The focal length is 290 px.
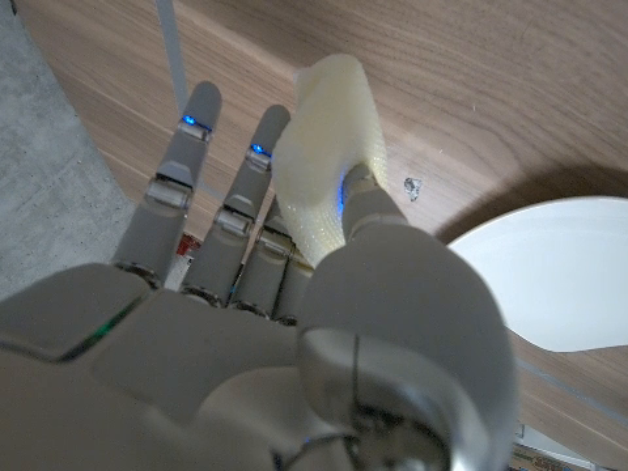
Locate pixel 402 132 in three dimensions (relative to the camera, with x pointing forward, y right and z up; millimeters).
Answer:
(249, 73, 79)

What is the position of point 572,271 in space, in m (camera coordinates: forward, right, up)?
(0.268, 0.226, -0.030)

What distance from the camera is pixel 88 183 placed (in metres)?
0.52

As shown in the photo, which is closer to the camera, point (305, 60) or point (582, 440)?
point (305, 60)

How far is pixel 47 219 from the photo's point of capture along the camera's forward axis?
1.543ft

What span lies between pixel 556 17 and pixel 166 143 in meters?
0.42

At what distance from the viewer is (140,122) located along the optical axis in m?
0.39

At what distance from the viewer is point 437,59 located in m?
0.20

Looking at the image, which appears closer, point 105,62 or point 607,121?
point 607,121

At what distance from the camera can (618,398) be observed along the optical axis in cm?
44.5

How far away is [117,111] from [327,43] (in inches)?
13.29

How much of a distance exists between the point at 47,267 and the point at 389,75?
647mm

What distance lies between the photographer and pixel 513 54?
0.18 metres

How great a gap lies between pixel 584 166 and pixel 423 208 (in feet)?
0.39

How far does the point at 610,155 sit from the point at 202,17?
312 millimetres

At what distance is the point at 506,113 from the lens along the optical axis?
0.680ft

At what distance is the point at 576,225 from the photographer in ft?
0.74

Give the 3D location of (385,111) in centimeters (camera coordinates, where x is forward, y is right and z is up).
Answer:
(24.0, 5.7, 9.2)

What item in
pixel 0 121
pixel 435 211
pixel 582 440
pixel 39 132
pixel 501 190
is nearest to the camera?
pixel 501 190

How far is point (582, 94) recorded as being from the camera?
184 millimetres

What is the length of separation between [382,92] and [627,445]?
771 millimetres

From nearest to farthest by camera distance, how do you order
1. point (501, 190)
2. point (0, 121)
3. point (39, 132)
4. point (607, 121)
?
point (607, 121), point (501, 190), point (0, 121), point (39, 132)
